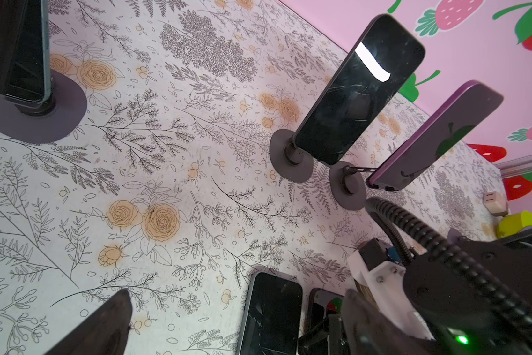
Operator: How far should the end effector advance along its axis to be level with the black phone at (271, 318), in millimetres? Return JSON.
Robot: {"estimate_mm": 92}
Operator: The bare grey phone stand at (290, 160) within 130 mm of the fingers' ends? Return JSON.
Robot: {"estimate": false}
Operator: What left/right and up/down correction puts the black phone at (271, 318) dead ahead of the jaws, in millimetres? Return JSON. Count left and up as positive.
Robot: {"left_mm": -40, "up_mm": -159}
